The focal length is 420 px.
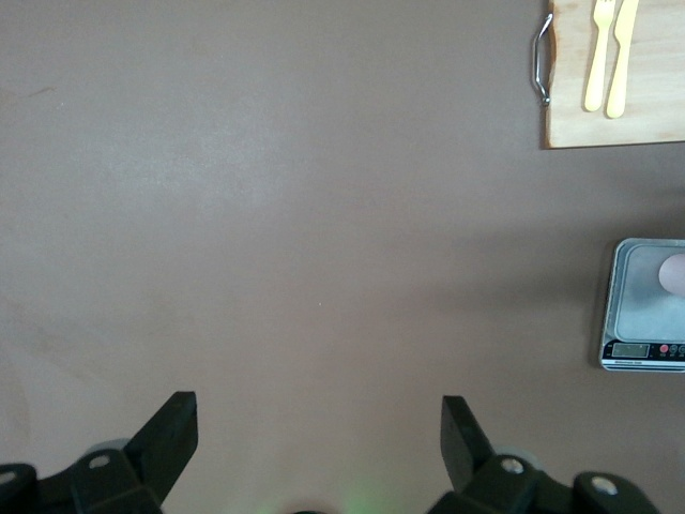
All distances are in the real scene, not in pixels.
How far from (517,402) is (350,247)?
36.4cm

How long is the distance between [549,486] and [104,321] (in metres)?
0.68

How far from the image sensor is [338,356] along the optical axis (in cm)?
64.2

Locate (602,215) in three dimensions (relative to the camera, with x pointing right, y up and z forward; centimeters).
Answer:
(37.7, 6.7, 60.5)

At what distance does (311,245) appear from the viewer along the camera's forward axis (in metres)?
0.61

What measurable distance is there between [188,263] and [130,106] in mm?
234

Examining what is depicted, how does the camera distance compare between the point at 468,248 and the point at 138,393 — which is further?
the point at 138,393

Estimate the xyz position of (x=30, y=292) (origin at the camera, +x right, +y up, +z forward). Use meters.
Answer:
(-0.479, -0.047, 0.624)

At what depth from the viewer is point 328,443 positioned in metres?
0.67

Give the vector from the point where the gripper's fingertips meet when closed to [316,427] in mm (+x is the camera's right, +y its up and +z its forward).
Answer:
(-37, -204, 500)

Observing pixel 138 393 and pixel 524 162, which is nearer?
pixel 524 162

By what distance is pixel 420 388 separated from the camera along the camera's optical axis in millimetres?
652

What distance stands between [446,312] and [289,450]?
338 mm

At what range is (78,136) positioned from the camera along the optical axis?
0.58 meters

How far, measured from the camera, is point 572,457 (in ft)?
2.21

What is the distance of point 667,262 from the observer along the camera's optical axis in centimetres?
57.4

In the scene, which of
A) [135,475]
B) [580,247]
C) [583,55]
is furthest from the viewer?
[580,247]

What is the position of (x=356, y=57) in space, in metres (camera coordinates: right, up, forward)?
(0.015, 0.280, 0.567)

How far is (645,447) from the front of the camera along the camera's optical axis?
67.1 cm

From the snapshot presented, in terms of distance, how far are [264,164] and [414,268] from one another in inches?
10.44

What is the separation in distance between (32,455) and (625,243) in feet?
3.21

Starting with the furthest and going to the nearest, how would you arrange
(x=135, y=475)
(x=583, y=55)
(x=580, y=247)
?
(x=580, y=247) → (x=583, y=55) → (x=135, y=475)

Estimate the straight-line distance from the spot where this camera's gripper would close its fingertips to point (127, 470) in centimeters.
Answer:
7.7

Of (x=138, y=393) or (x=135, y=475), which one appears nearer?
(x=135, y=475)

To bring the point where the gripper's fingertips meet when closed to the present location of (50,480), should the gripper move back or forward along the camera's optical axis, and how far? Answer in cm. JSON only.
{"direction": "back", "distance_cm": 5.9}

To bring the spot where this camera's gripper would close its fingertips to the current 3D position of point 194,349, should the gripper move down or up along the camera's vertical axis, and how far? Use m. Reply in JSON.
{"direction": "down", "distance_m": 0.074}

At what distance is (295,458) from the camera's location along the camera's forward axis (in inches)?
26.54
